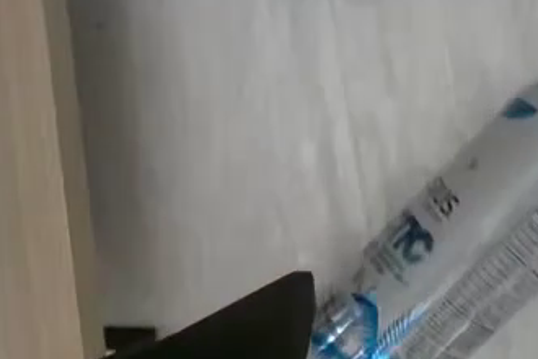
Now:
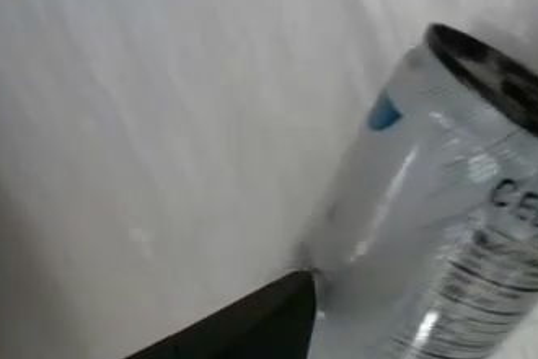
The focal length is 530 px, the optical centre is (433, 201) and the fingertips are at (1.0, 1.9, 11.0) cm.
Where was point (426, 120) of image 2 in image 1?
out of view
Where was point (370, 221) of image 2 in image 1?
[501, 167]
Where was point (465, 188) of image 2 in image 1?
out of view
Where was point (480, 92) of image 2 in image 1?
out of view
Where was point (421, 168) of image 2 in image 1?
out of view
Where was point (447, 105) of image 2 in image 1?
out of view
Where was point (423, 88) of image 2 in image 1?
out of view
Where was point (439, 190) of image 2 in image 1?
out of view
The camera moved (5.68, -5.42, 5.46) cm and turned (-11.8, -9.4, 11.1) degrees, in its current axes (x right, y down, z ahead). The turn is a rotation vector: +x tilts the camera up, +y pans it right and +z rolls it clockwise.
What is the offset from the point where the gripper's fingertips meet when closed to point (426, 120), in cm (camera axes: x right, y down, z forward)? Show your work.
In image 1: out of view, so can't triangulate
Depth ~ 9.4 cm
Right of the camera = (x - centre x) * depth / focal length = (426 - 433) * 9.4 / 530 = -0.1 cm
Down from the camera = (y - centre y) * depth / focal length = (120 - 201) * 9.4 / 530 = -1.4 cm
From the fingertips = (right, down, depth) - fingertips = (-0.1, -1.4, 9.4) - (1.0, 1.9, 11.0) = (-1.1, -3.3, -1.6) cm
Between the fingers? no
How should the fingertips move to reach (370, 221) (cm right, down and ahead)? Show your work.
In image 1: (501, 167)
Lens distortion: small
With the camera's turn undone = (501, 167) rotated by (11.8, 9.4, -11.1) degrees = (577, 29)
Parallax in x = 577 - 370 = 207 px
Pixels from centre = 577 - 433 = 144 px
Depth = (focal length * move right - pixels from centre * move ahead) / parallax = (530 * 5.68 - 144 * 5.46) / 207 = (3010.4 - 786.24) / 207 = 2224.16 / 207 = 10.7 cm
Right of the camera = (x - centre x) * depth / focal length = (370 - 433) * 10.7 / 530 = -1.3 cm
Down from the camera = (y - centre y) * depth / focal length = (221 - 201) * 10.7 / 530 = 0.4 cm
From the fingertips = (right, down, depth) - fingertips = (-1.3, 0.4, 10.7) - (1.0, 1.9, 11.0) = (-2.3, -1.5, -0.3) cm
Between the fingers? maybe
